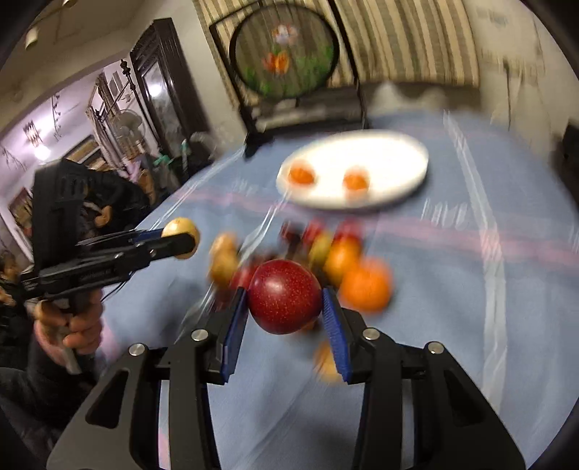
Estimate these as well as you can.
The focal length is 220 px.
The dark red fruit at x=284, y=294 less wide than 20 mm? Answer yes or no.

No

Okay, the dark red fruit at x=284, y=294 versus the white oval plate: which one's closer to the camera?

The dark red fruit

